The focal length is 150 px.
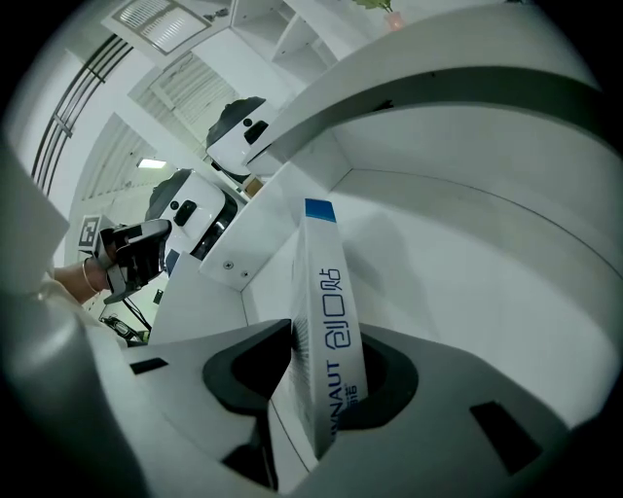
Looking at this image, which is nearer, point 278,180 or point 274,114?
point 278,180

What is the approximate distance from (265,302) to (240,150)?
91.8cm

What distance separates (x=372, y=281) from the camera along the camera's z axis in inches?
4.81

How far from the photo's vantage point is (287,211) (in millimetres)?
213

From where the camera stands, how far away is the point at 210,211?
0.807m

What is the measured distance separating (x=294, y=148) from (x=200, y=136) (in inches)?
182.00

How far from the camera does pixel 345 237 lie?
166 mm

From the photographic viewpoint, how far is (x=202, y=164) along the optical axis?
1084 millimetres

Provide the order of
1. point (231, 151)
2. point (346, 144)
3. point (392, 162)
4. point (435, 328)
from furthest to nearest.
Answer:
1. point (231, 151)
2. point (346, 144)
3. point (392, 162)
4. point (435, 328)

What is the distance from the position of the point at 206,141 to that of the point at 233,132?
0.220 metres

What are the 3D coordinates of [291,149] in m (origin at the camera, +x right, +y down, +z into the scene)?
(-0.028, -0.143, 0.189)

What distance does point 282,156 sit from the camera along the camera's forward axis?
19.1cm

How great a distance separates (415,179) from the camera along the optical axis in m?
0.145

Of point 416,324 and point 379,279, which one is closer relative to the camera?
point 416,324

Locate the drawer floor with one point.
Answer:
(468, 272)

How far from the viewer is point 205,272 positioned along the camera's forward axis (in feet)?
0.624

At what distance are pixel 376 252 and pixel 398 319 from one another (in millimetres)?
63

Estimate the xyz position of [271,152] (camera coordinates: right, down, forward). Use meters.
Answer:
(-0.058, -0.140, 0.189)
